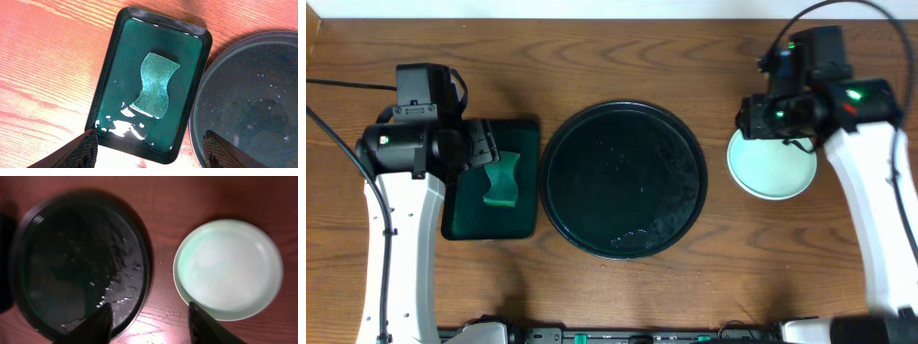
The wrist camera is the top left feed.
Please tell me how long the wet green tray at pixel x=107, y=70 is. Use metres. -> My estimate is 0.276 m.
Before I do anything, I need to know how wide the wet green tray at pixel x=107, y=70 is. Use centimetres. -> It measures about 19.1 cm.
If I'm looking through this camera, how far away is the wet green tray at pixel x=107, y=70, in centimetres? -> The wet green tray at pixel x=107, y=70 sits about 31.1 cm away.
